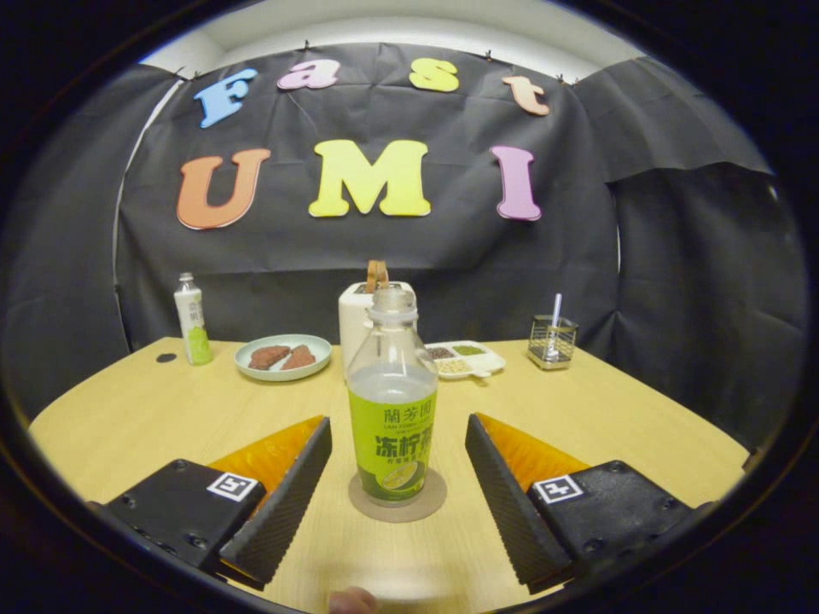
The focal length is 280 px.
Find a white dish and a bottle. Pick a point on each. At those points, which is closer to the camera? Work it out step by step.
White dish: at (316, 344), depth ≈ 56.3 cm
Bottle: at (392, 367), depth ≈ 15.8 cm
Compare the depths: 15.8 < 56.3
Answer: bottle
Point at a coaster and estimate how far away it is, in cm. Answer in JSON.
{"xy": [426, 504], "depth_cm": 18.1}
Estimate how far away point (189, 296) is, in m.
0.399
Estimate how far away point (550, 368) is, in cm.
46.8
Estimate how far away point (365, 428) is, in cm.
15.9
